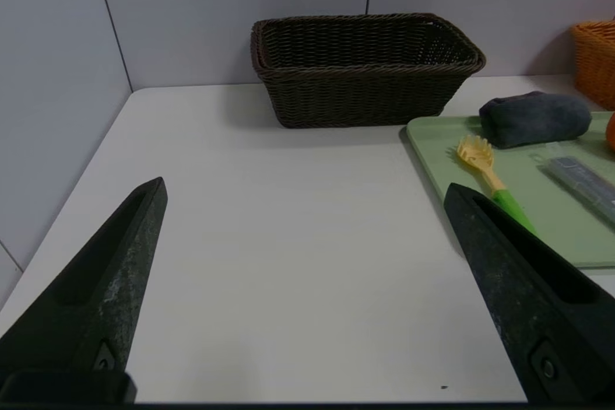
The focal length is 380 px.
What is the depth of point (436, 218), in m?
0.387
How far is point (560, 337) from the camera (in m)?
0.072
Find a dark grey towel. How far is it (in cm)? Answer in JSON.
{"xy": [536, 117], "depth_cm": 45.1}
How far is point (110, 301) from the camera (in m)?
0.078
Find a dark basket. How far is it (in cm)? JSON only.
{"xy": [362, 69], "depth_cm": 44.4}
